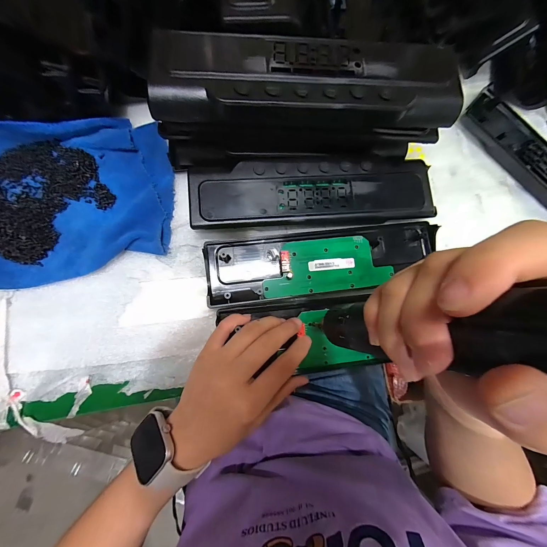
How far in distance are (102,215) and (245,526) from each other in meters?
0.30

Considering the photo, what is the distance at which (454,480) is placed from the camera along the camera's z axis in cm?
24.2

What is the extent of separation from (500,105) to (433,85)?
0.647ft

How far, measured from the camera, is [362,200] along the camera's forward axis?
25.8 centimetres

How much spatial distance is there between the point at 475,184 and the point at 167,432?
41.7 centimetres

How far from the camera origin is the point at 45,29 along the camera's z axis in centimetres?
19.8

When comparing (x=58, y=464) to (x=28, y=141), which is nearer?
(x=28, y=141)

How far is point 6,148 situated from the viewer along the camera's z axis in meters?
0.25

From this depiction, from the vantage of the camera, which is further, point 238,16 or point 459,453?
point 459,453

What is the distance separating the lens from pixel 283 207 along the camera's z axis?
25.2cm

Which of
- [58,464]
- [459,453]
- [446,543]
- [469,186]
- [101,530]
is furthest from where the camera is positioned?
[58,464]

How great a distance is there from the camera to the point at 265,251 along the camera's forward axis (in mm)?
271

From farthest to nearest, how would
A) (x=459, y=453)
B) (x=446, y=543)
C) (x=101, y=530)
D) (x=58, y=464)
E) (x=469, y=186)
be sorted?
(x=58, y=464) > (x=469, y=186) > (x=459, y=453) > (x=101, y=530) > (x=446, y=543)

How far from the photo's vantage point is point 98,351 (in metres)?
0.24

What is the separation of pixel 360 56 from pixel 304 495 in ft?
1.22

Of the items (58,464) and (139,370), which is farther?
(58,464)

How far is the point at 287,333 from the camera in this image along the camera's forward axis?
22.7 cm

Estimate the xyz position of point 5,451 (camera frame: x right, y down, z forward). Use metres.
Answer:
(-0.435, 0.289, 0.421)

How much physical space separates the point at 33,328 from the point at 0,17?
0.24 m

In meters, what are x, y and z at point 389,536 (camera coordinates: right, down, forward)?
(0.083, 0.189, 0.187)

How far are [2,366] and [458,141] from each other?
53.2cm

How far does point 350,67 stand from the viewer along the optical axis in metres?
0.20

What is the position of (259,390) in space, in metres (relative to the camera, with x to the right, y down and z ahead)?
(-0.011, 0.091, 0.202)
